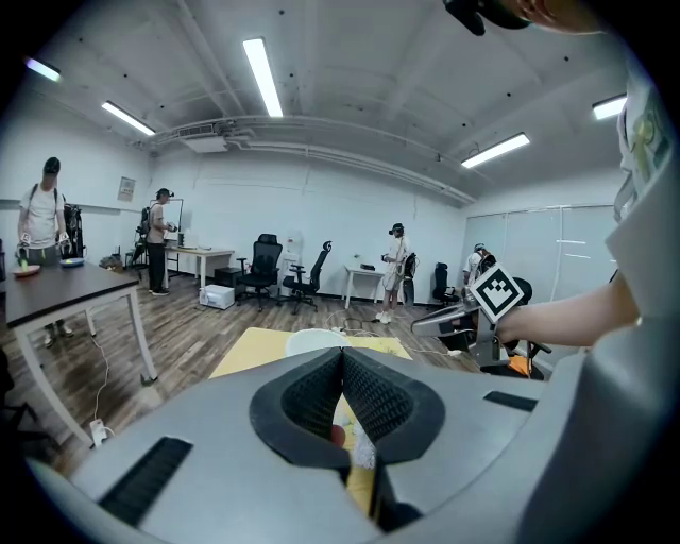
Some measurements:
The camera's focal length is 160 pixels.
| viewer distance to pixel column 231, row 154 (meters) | 2.998 |
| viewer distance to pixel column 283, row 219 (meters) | 3.352 |
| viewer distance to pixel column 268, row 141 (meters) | 2.513 |
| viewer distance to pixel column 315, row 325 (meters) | 2.247 |
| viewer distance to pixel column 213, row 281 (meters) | 3.199 |
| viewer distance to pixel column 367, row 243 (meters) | 3.626 |
